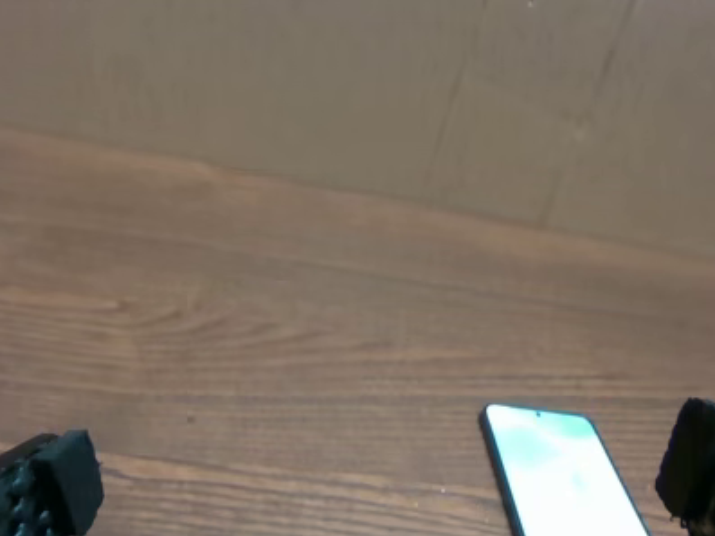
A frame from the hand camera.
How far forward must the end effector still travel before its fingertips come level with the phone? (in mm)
Looks like 144 mm.
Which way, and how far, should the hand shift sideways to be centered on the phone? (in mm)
112 mm to the right.
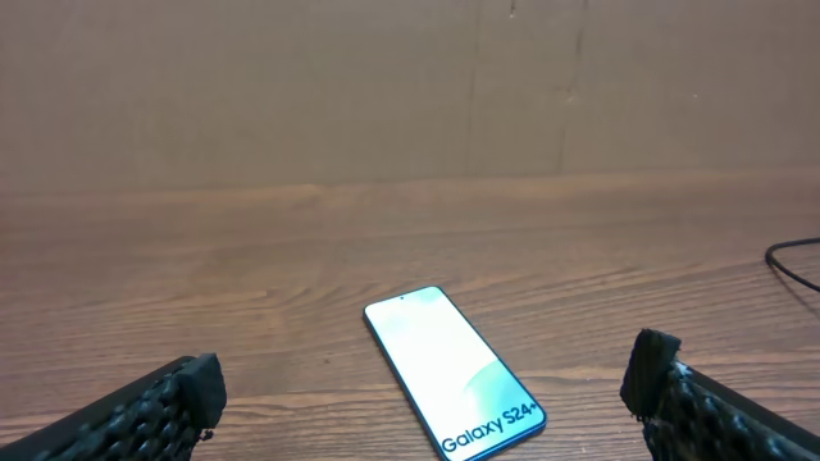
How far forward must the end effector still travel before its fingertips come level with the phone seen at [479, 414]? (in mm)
Looks like 118 mm.
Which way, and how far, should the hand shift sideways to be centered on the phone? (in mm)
45 mm to the right.
